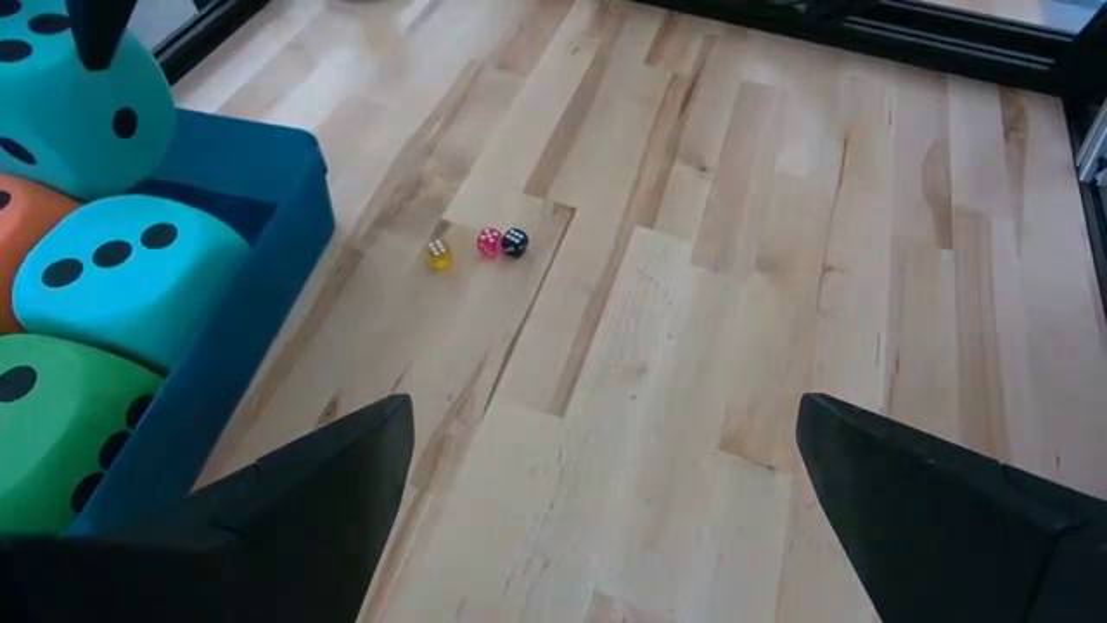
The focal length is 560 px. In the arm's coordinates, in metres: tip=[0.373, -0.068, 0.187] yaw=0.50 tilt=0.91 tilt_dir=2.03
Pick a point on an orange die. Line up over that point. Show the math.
Orange die: at (37, 206)
Where the gripper would land: (562, 567)
Gap right in the image: about -0.275 m
Gap up in the image: about 0.159 m
Image right, in the arm's axes = (cos(yaw), sin(yaw)) = (cos(0.50), sin(0.50)) = (0.878, 0.479)
Image up, in the arm's axes = (-sin(yaw), cos(yaw)) = (-0.479, 0.878)
Move = gap right * image right + gap up * image up = -0.275 * (0.878, 0.479) + 0.159 * (-0.479, 0.878) = (-0.318, 0.008) m
Target = tip + move = (0.373, -0.068) + (-0.318, 0.008) = (0.055, -0.060) m
Distance to move = sqrt((-0.318)^2 + 0.008^2) = 0.318 m
Already lined up (within 0.02 m)? 0.318 >= 0.02, so no
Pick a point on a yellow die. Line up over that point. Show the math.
Yellow die: at (436, 248)
Where the gripper would land: (562, 567)
Gap right in the image: about -0.083 m
Gap up in the image: about 0.196 m
Image right, in the arm's axes = (cos(yaw), sin(yaw)) = (cos(0.50), sin(0.50)) = (0.878, 0.479)
Image up, in the arm's axes = (-sin(yaw), cos(yaw)) = (-0.479, 0.878)
Move = gap right * image right + gap up * image up = -0.083 * (0.878, 0.479) + 0.196 * (-0.479, 0.878) = (-0.167, 0.132) m
Target = tip + move = (0.373, -0.068) + (-0.167, 0.132) = (0.206, 0.064) m
Distance to move = sqrt((-0.167)^2 + 0.132^2) = 0.213 m
Already lined up (within 0.02 m)? 0.213 >= 0.02, so no
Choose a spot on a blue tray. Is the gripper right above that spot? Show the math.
Blue tray: at (244, 170)
Where the gripper would land: (562, 567)
Gap right in the image: about -0.214 m
Gap up in the image: about 0.240 m
Image right, in the arm's axes = (cos(yaw), sin(yaw)) = (cos(0.50), sin(0.50)) = (0.878, 0.479)
Image up, in the arm's axes = (-sin(yaw), cos(yaw)) = (-0.479, 0.878)
Move = gap right * image right + gap up * image up = -0.214 * (0.878, 0.479) + 0.240 * (-0.479, 0.878) = (-0.303, 0.108) m
Target = tip + move = (0.373, -0.068) + (-0.303, 0.108) = (0.070, 0.040) m
Distance to move = sqrt((-0.303)^2 + 0.108^2) = 0.322 m
Lined up (within 0.02 m)? 0.322 >= 0.02, so no
